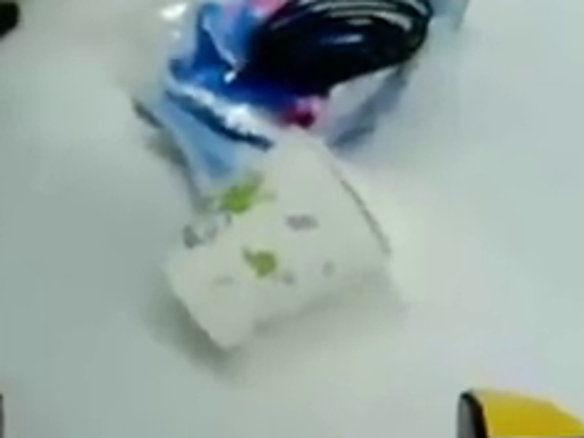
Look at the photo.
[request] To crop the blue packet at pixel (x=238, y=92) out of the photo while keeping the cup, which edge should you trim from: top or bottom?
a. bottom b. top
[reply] b
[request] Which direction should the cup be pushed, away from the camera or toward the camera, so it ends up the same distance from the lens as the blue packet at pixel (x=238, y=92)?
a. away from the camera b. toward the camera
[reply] a
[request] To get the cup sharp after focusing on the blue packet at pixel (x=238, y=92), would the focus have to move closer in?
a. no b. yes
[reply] b
